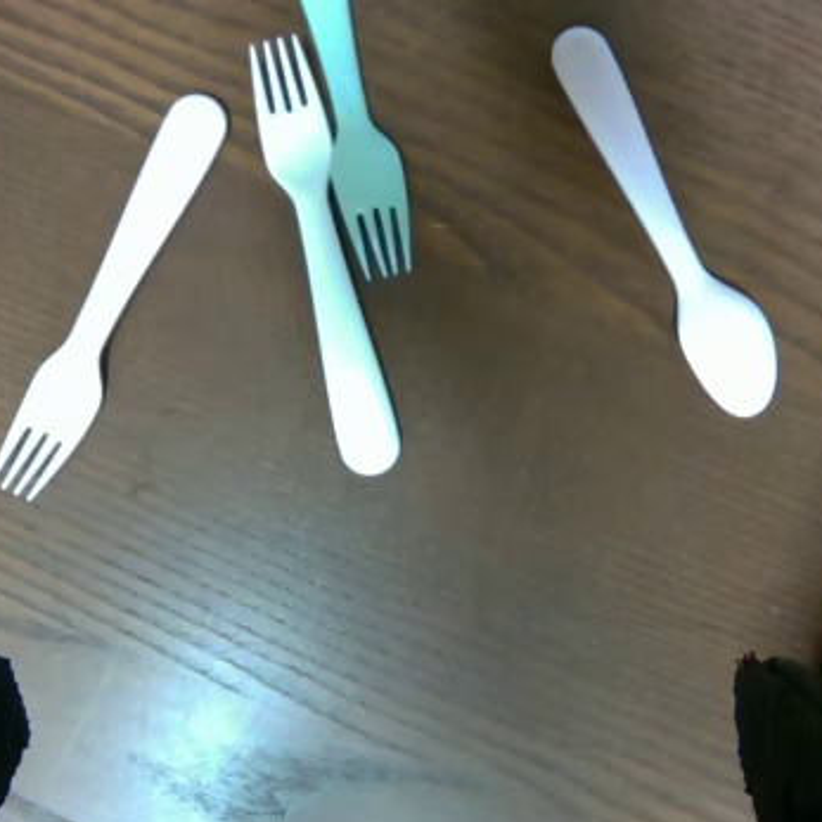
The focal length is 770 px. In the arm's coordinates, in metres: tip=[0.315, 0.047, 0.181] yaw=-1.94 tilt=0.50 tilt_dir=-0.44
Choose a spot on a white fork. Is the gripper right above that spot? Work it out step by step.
White fork: at (62, 401)
Where the gripper would land: (346, 537)
Gap right in the image: about -0.105 m
Gap up in the image: about 0.048 m
Image right, in the arm's axes = (cos(yaw), sin(yaw)) = (cos(-1.94), sin(-1.94)) = (-0.361, -0.933)
Image up, in the arm's axes = (-sin(yaw), cos(yaw)) = (0.933, -0.361)
Move = gap right * image right + gap up * image up = -0.105 * (-0.361, -0.933) + 0.048 * (0.933, -0.361) = (0.083, 0.081) m
Target = tip + move = (0.315, 0.047) + (0.083, 0.081) = (0.398, 0.128) m
Length of the move = sqrt(0.083^2 + 0.081^2) = 0.116 m
Lined up (within 0.02 m)? 0.116 >= 0.02, so no
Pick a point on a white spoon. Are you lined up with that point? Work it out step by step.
White spoon: at (726, 335)
Where the gripper would land: (346, 537)
Gap right in the image: about 0.140 m
Gap up in the image: about 0.077 m
Image right, in the arm's axes = (cos(yaw), sin(yaw)) = (cos(-1.94), sin(-1.94)) = (-0.361, -0.933)
Image up, in the arm's axes = (-sin(yaw), cos(yaw)) = (0.933, -0.361)
Move = gap right * image right + gap up * image up = 0.140 * (-0.361, -0.933) + 0.077 * (0.933, -0.361) = (0.021, -0.158) m
Target = tip + move = (0.315, 0.047) + (0.021, -0.158) = (0.336, -0.111) m
Length of the move = sqrt(0.021^2 + (-0.158)^2) = 0.159 m
Lined up (within 0.02 m)? 0.159 >= 0.02, so no
